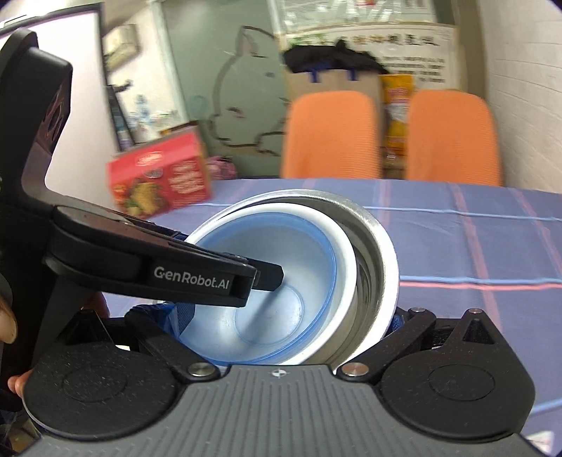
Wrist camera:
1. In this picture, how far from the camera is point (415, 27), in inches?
roughly 33.0 inches
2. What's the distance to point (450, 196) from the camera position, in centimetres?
roughly 40.0 centimetres
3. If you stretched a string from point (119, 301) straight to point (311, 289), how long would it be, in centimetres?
roughly 32.9 centimetres
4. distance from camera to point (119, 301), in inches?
roughly 13.0 inches
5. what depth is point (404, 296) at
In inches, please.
roughly 10.2 inches
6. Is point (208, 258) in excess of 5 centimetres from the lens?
yes
